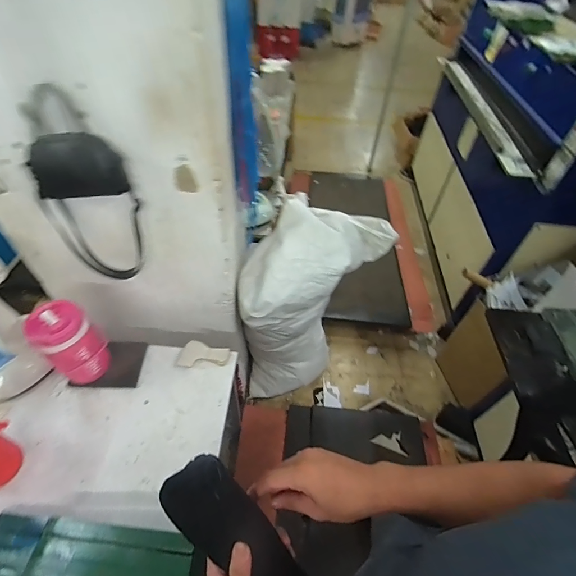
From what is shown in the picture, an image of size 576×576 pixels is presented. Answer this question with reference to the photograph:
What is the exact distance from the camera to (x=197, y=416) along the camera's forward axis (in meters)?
0.995

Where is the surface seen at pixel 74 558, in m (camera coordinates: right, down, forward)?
(-0.447, 0.566, 0.718)

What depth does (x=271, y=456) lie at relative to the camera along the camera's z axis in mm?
1568

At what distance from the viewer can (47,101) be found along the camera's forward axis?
69.3cm

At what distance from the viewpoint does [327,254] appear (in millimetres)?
1084

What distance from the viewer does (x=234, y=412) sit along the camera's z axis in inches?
61.98

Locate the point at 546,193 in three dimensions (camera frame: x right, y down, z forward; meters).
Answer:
(1.044, -0.382, 1.413)

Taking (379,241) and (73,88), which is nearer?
(73,88)

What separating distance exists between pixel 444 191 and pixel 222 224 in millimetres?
1920

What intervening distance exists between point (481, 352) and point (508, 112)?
1215 millimetres

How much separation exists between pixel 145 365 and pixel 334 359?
3.759 feet

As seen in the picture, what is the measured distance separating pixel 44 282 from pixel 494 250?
6.373ft

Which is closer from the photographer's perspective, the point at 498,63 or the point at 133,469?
the point at 133,469

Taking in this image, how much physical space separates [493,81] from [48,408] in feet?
8.319

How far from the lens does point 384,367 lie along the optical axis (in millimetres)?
1971

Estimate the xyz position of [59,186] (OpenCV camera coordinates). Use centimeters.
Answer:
(-53.7, -23.8, 80.5)

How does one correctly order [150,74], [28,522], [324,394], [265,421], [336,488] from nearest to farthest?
[336,488] → [150,74] → [28,522] → [265,421] → [324,394]

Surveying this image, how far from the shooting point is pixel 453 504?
0.383m

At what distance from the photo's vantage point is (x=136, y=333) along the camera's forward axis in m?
1.252

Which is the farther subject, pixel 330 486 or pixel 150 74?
pixel 150 74

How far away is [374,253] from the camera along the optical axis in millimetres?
1345

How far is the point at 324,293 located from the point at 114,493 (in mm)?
824

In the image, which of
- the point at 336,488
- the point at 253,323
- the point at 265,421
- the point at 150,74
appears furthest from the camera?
the point at 265,421
